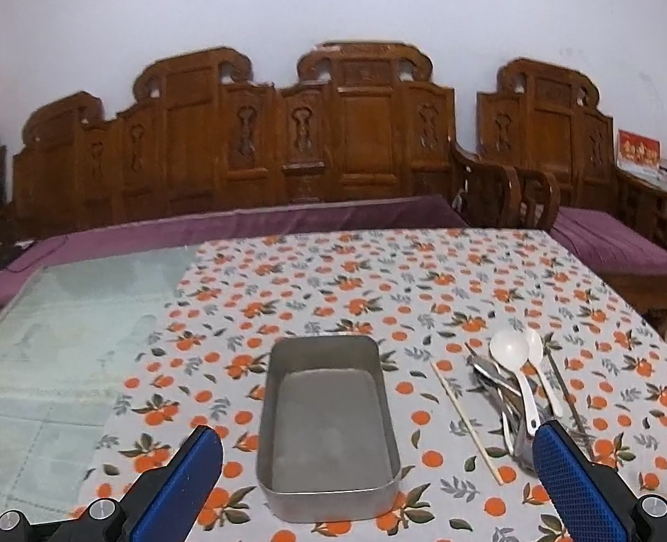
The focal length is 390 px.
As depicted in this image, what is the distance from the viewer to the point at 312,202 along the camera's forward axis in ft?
4.839

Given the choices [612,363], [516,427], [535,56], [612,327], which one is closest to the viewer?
[516,427]

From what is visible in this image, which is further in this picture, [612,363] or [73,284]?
[73,284]

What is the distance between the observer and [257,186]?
1.460m

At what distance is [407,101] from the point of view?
4.566 ft

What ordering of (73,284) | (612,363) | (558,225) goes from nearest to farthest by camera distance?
(612,363), (73,284), (558,225)

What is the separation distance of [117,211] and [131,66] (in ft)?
2.115

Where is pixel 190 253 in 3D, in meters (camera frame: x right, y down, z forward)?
(-0.323, -0.046, 0.826)

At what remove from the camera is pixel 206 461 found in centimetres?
10.0

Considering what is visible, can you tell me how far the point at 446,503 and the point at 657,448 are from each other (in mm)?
276

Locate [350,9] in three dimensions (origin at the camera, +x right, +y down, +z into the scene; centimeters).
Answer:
(3.4, -105.8, 128.2)

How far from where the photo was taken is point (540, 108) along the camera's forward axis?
1368 mm

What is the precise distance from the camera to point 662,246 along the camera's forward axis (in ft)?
3.553

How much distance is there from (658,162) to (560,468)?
2064 millimetres

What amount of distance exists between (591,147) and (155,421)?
6.066ft

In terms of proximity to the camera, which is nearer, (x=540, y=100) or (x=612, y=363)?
(x=612, y=363)

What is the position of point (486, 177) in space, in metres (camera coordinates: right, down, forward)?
(0.459, -0.298, 1.086)

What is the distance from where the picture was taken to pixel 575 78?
1310mm

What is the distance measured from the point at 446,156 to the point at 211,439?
149.9cm

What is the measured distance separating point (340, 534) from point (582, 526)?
0.270m

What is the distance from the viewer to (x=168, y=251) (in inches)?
33.34

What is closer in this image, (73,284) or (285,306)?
(285,306)

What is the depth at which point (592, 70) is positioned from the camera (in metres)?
1.299
